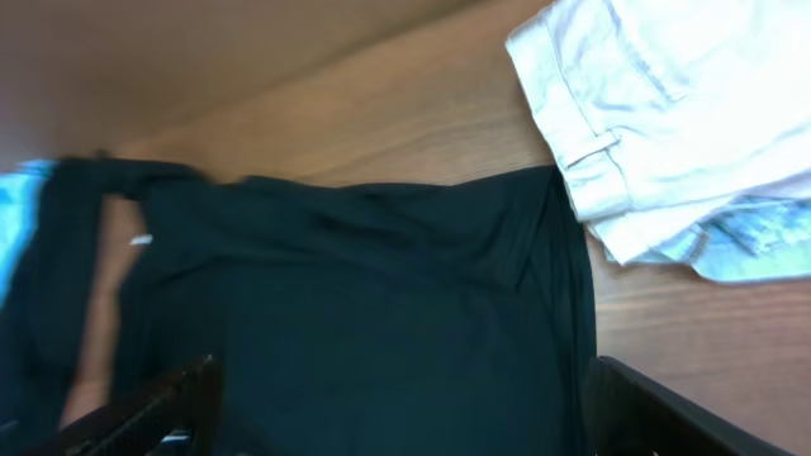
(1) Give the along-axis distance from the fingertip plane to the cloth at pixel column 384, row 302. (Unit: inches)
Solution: roughly 11.9 in
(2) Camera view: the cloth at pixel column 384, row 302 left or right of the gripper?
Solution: left
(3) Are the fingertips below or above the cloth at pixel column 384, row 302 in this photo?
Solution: below
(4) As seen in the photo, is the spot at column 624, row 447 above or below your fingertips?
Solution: below
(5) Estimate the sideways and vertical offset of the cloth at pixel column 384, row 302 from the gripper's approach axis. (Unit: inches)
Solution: 0.8 in left / 7.5 in down
